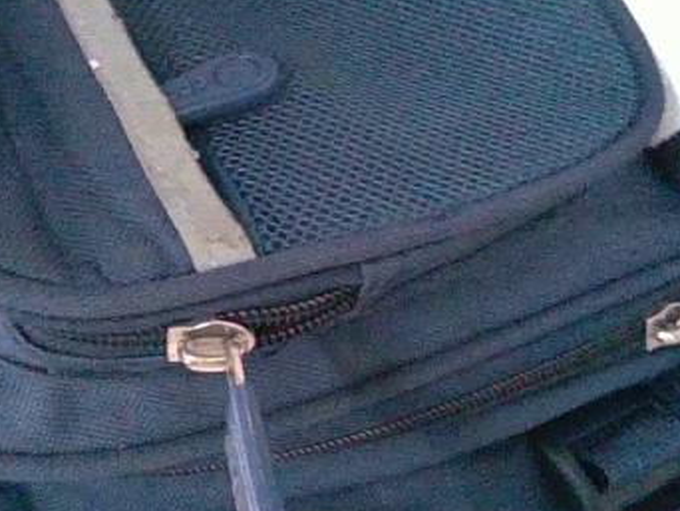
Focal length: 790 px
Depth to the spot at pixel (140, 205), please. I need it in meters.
Approx. 0.125 m
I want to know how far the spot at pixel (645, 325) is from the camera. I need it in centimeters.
Approx. 17.4 cm
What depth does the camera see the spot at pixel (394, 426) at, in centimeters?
Approx. 16.5 cm
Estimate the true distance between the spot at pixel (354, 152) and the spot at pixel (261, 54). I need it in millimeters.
Approx. 27 mm
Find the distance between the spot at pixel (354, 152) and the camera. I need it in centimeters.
Approx. 14.3 cm
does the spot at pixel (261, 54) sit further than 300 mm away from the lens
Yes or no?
No
